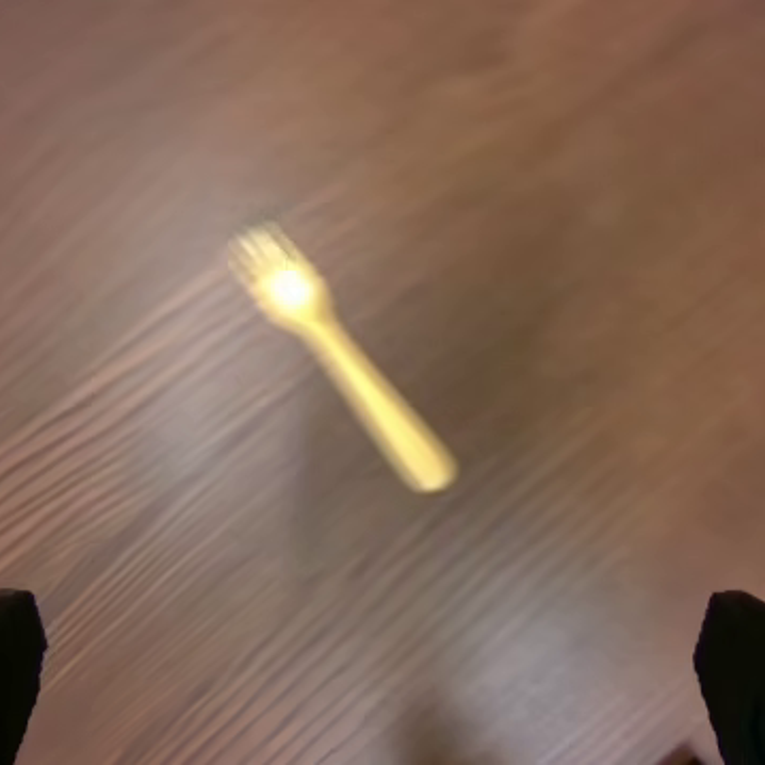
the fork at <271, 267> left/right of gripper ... Left
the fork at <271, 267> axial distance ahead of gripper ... 27 cm
